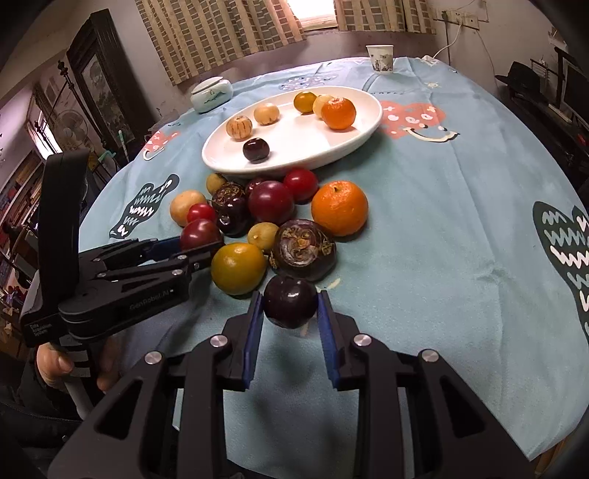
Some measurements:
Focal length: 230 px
Q: Which lies at a shorter distance from the camera: the spot at pixel x=343, y=207 or the spot at pixel x=141, y=269?
[a] the spot at pixel x=141, y=269
[b] the spot at pixel x=343, y=207
A: a
Q: Report the depth difference of the spot at pixel x=251, y=266 with respect to the spot at pixel x=356, y=349.
[a] 87 millimeters
[b] 153 millimeters
A: a
Q: What's the depth to the spot at pixel x=155, y=286?
[a] 71 millimeters
[b] 107 millimeters
[c] 241 millimeters
[d] 160 millimeters
A: b
